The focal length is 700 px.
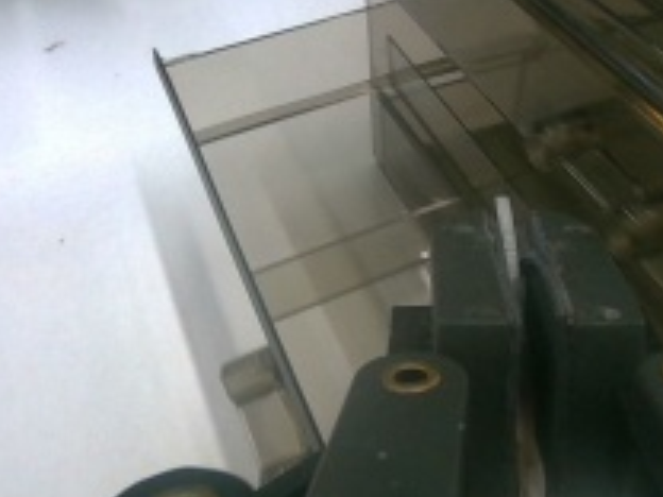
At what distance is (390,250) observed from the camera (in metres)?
0.224

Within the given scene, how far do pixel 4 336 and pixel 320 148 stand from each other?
0.118m

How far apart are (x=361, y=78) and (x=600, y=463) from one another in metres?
0.171

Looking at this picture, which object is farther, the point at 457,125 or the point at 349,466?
the point at 457,125

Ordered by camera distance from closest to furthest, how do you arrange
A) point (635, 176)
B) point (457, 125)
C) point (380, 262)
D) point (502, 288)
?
1. point (502, 288)
2. point (635, 176)
3. point (457, 125)
4. point (380, 262)

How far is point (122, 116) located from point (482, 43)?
17.4 cm

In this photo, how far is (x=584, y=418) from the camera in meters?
0.074

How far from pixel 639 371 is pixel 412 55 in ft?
0.464

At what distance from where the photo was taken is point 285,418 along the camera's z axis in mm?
129

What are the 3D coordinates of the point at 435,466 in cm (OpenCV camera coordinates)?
(0.9, 1.9, 6.0)

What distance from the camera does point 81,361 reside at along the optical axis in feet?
0.681

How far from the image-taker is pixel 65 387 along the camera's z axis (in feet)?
0.664

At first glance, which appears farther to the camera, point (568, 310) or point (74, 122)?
point (74, 122)

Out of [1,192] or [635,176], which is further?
[1,192]

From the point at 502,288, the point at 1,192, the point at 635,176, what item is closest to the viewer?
the point at 502,288

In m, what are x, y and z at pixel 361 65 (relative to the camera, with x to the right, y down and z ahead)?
(0.010, -0.057, 0.222)

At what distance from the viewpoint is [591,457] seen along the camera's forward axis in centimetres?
7.5

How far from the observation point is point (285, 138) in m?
0.269

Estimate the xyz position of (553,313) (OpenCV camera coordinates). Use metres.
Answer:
(0.025, 0.008, 0.077)

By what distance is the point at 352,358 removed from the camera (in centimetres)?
19.8

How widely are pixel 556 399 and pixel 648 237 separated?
1.75 inches

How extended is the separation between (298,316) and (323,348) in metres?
0.014

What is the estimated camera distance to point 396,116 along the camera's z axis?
0.220 meters
